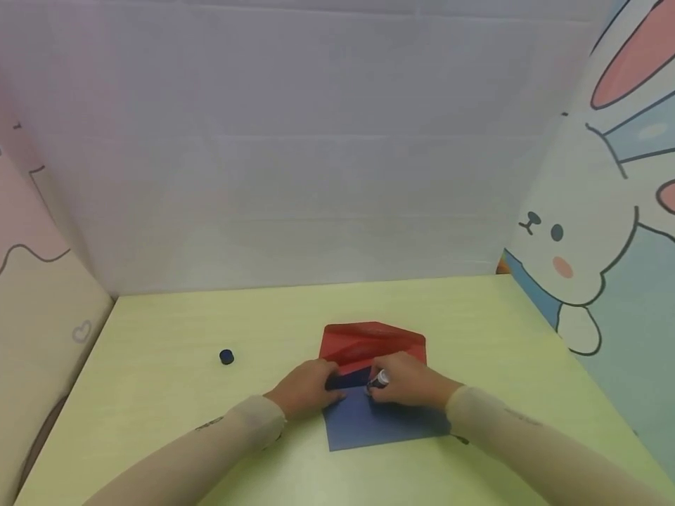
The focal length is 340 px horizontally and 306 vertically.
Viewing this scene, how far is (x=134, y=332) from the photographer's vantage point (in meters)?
0.671

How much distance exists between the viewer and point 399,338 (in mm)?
706

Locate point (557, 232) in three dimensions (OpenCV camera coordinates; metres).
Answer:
(0.436, -0.046, 0.690)

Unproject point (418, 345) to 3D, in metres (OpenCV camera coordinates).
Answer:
(0.166, 0.212, 0.701)

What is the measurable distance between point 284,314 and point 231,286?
14.5 centimetres

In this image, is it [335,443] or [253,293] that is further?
[253,293]

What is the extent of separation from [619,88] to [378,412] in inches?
27.31

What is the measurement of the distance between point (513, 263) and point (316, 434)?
2.063ft

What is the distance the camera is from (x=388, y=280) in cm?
85.9

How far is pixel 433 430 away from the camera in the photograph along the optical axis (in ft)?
1.922

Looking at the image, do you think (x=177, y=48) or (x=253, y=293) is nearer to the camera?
(x=177, y=48)

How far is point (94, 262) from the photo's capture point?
0.711 meters

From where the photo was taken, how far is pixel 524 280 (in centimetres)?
83.1

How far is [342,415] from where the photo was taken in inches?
23.58

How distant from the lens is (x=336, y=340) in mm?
695

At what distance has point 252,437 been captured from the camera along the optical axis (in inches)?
17.81

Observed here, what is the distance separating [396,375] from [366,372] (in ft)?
0.233

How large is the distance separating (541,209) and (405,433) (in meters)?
0.576

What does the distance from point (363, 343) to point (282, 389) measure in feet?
0.674

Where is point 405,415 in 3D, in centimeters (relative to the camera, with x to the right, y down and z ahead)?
(11.9, 32.0, 60.4)
